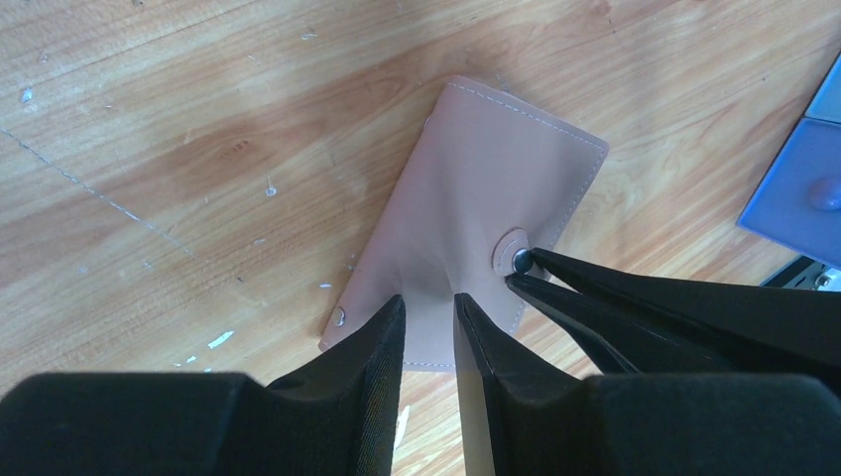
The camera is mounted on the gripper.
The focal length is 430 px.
[request] Does the card holder near column 497, row 188 sit on the left-hand side of the gripper in this picture? Reply YES or NO.
[reply] NO
[request] how far forward along the approach axis is the card holder near column 497, row 188 relative to the finger tips
I need it in cm. No need to be exact. Leave out the unit.
[reply] 3
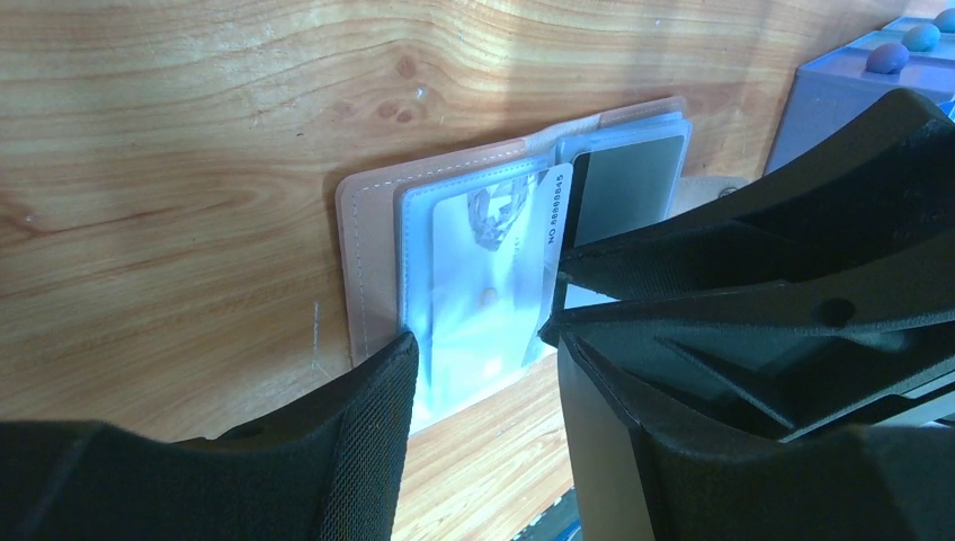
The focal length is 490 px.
[request] Does the card holder near column 366, row 258 sit on the left-hand side of the gripper in this picture? Reply YES or NO.
[reply] YES
[request] how far forward along the approach axis is the whitish credit card near column 496, row 258 relative to the finger tips
I need it in cm. No need to be exact. Leave out the unit.
[reply] 2
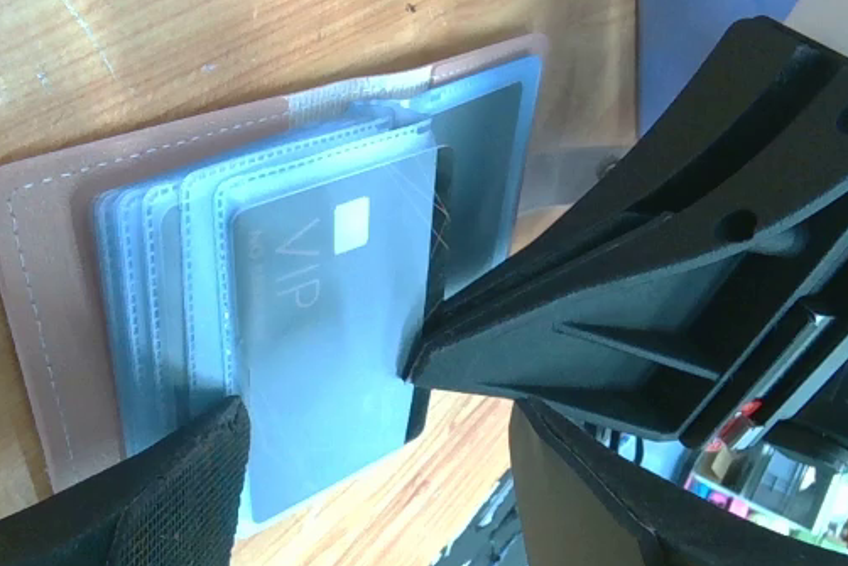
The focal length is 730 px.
[request] Does the grey credit card near column 323, row 320 sit on the left-hand side of the gripper in this picture? Reply YES or NO.
[reply] YES
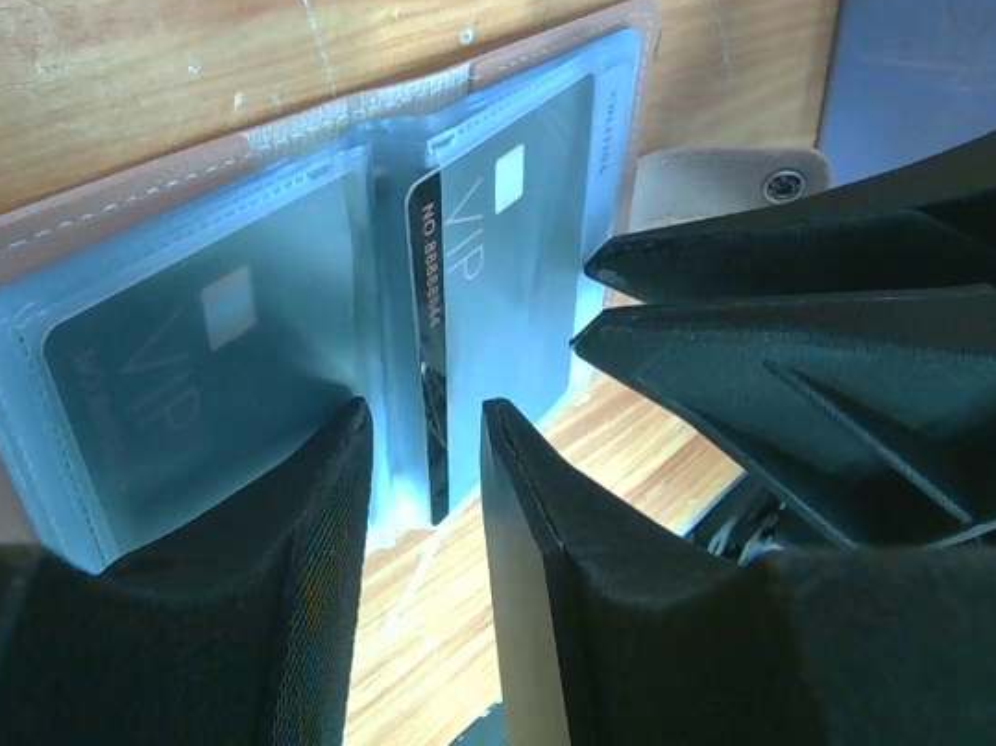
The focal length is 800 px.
[request] Does the sleeves near column 165, row 368 sit on the left-hand side of the gripper in this picture? Reply YES or NO.
[reply] YES
